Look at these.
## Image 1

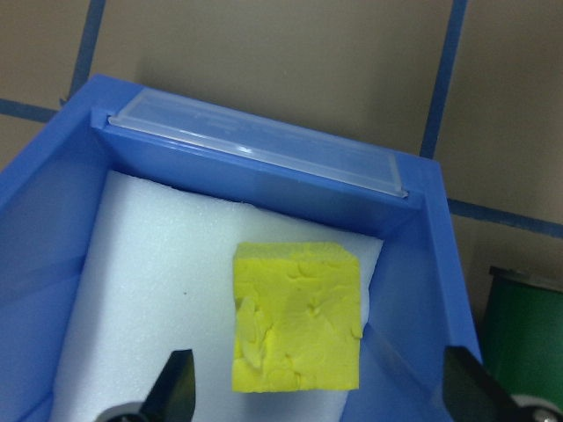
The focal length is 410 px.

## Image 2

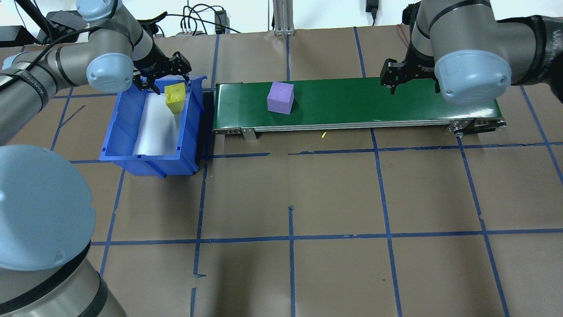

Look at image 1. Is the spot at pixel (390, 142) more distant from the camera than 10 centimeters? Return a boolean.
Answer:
True
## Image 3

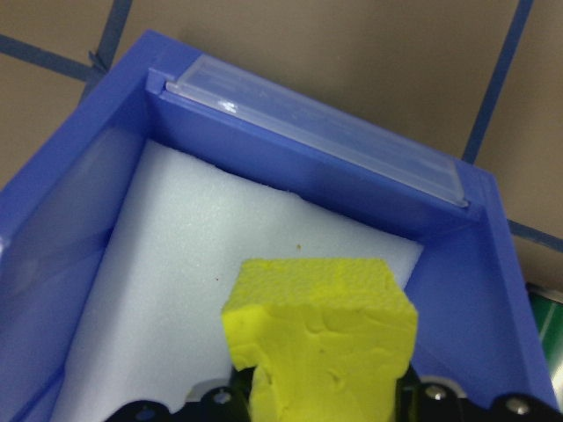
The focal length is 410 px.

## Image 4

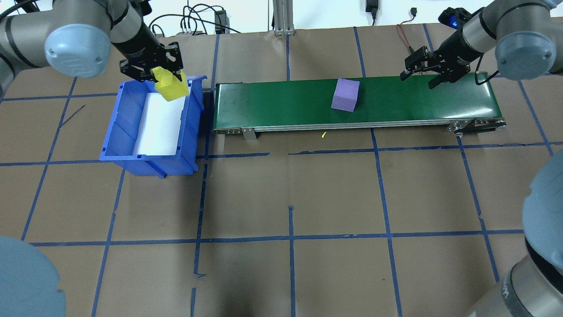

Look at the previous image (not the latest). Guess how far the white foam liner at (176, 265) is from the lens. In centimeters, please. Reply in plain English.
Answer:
About 23.3 centimeters from the camera.
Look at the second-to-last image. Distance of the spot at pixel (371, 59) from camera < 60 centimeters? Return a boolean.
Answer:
True
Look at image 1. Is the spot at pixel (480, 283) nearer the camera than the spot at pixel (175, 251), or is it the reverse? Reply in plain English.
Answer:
Going with the spot at pixel (175, 251).
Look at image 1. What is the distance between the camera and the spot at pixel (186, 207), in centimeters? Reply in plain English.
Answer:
It's roughly 23.1 centimeters from the lens.
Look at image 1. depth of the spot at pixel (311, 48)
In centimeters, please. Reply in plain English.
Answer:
Roughly 25.2 centimeters.
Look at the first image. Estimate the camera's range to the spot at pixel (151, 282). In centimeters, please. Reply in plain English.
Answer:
That's 23.1 centimeters.
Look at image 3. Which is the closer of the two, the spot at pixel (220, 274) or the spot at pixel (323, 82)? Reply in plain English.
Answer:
The spot at pixel (220, 274) is closest.
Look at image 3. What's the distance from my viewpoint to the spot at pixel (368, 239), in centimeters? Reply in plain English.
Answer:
Approximately 24.4 centimeters.
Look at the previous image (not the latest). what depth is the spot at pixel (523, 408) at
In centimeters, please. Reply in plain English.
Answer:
Around 10.1 centimeters.
